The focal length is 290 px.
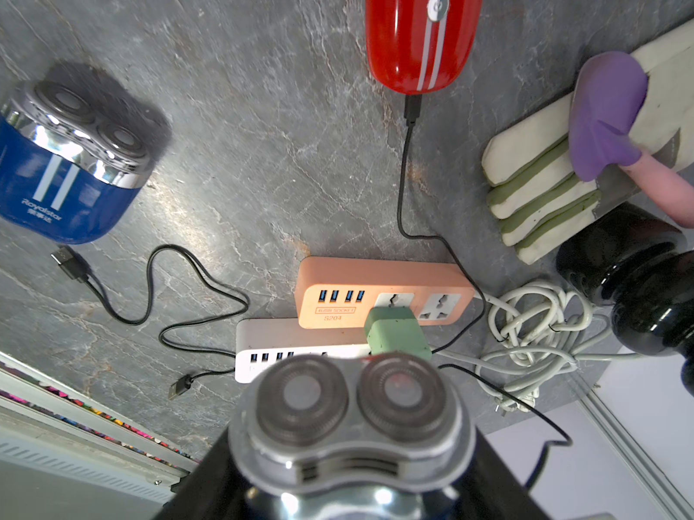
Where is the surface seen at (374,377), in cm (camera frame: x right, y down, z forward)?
(0.6, 2.5, 6.8)

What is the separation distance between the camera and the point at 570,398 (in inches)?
26.36

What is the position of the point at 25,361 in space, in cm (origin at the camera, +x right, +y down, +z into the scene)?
(-26.1, 7.7, 23.3)

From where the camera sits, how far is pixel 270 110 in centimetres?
16.6

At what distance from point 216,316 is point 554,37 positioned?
30.6 cm

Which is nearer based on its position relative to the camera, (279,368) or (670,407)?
(279,368)

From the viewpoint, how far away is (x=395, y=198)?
223 millimetres

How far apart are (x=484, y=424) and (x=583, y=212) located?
0.514 metres

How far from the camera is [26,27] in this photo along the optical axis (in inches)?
4.86

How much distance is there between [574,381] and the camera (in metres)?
0.601

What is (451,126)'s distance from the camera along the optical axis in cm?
19.9

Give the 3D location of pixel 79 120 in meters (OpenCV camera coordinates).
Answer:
(-0.120, -0.059, 0.128)

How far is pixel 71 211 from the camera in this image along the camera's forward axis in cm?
14.3

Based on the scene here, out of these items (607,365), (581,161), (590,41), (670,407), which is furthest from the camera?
(607,365)

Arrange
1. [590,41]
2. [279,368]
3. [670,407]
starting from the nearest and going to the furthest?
[279,368] → [590,41] → [670,407]

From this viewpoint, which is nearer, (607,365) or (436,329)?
(436,329)

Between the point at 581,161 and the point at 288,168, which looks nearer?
the point at 288,168

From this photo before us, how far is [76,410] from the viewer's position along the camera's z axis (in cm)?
28.9

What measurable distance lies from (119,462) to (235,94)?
0.447m

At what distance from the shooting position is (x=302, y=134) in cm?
17.9

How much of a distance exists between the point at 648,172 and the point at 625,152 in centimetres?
2.9

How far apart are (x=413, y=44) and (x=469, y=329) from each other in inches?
12.44

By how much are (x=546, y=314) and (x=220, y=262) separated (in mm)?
358
